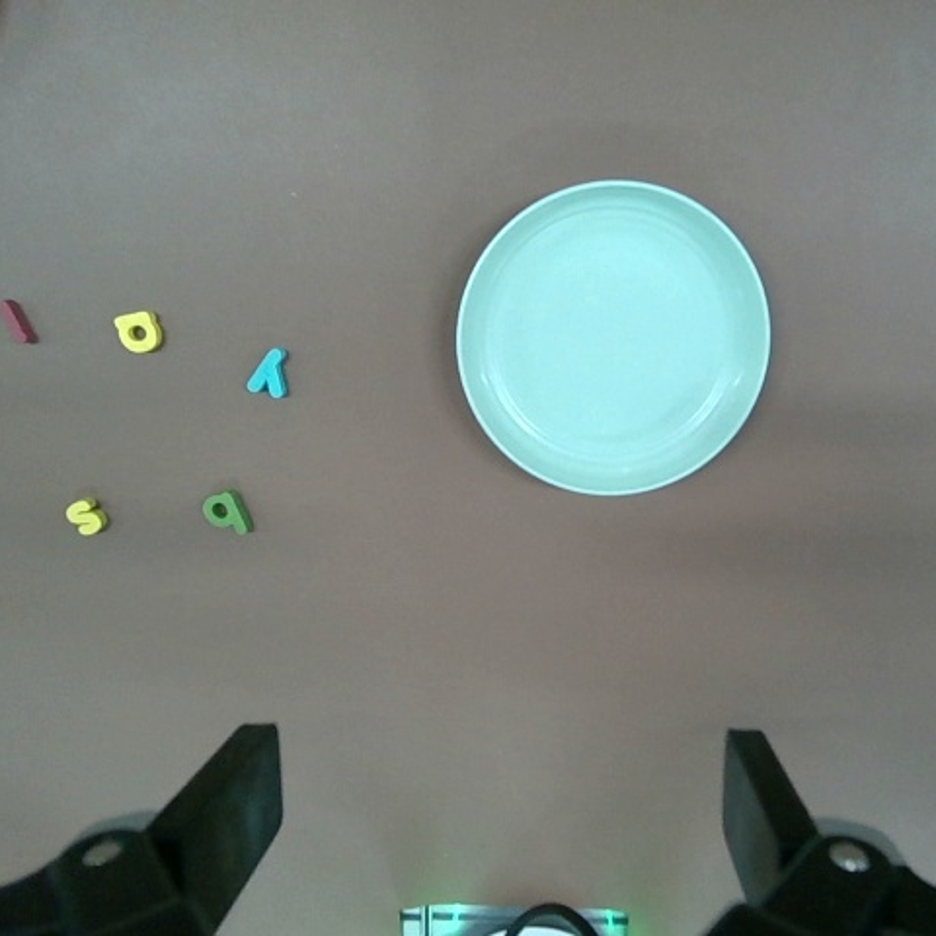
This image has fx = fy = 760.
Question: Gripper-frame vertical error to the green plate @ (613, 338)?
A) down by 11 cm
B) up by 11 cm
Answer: B

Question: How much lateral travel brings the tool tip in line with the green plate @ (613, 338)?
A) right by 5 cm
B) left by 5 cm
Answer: A

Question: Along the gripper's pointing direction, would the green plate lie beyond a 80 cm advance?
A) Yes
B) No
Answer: B

